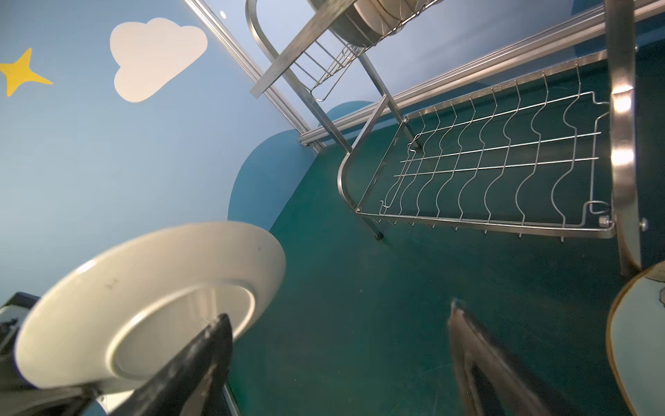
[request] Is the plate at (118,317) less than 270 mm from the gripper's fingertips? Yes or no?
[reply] yes
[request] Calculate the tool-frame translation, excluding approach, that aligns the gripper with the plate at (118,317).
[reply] left: 154 mm, down: 59 mm
